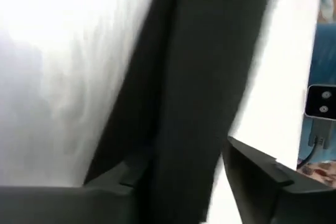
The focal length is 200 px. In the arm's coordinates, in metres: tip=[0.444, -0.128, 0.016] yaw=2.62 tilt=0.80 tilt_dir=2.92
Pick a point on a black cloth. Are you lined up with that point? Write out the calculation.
Black cloth: at (201, 93)
Going straight down, the gripper lands at: (173, 143)
Offset right in the picture ≈ -0.009 m, ignoring height (the point only appears right of the landing spot because of the viewpoint)
Offset up in the picture ≈ 0.031 m
Picture right, in the arm's axes = (cos(yaw), sin(yaw)) = (cos(2.62), sin(2.62)) = (-0.867, 0.498)
Picture up, in the arm's axes = (-sin(yaw), cos(yaw)) = (-0.498, -0.867)
Move = offset right · picture right + offset up · picture up = -0.009 · (-0.867, 0.498) + 0.031 · (-0.498, -0.867) = (-0.008, -0.031) m
New position = tip + move = (0.444, -0.128) + (-0.008, -0.031) = (0.436, -0.159) m
Length of the move = √((-0.008)² + (-0.031)²) = 0.032 m
Lined up (within 0.02 m)? 0.032 ≥ 0.02, so no
